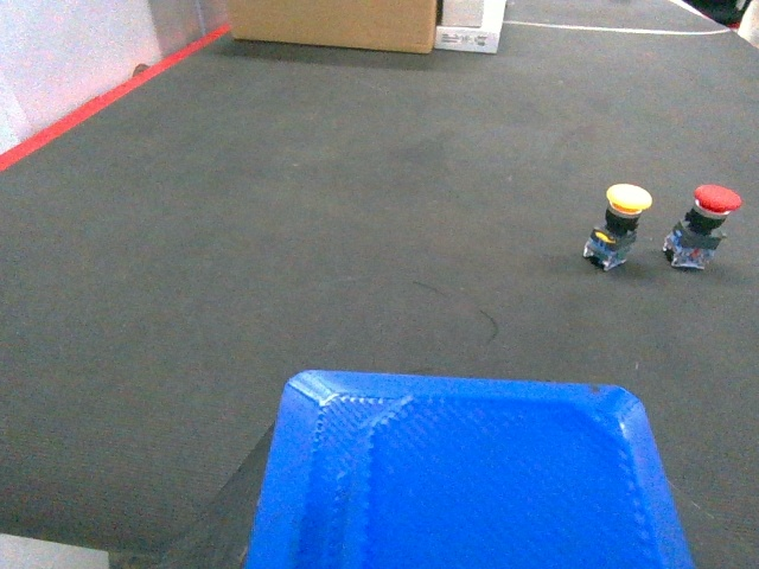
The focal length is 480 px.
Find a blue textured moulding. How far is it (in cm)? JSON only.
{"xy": [396, 471], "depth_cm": 6.5}
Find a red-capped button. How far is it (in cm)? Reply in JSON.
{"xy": [715, 198], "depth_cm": 43.9}
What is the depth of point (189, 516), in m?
0.299
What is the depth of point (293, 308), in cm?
43.8
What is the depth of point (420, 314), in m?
0.432
